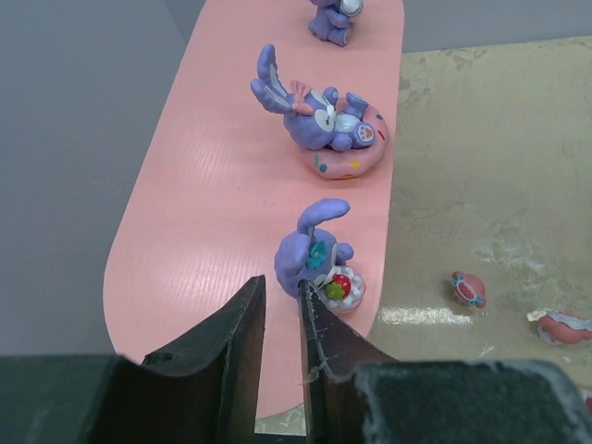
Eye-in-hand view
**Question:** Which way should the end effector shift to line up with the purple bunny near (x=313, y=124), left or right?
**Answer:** Right

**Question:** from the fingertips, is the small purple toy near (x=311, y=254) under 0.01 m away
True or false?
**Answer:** False

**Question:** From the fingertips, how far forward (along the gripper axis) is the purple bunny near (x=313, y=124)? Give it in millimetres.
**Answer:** 99 mm

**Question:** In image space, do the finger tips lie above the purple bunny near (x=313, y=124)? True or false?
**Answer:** False

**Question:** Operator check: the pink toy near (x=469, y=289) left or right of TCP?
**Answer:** Right

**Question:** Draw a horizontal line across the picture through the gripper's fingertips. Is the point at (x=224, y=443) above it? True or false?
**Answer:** False

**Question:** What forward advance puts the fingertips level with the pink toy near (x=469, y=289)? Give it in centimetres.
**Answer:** 18.0 cm

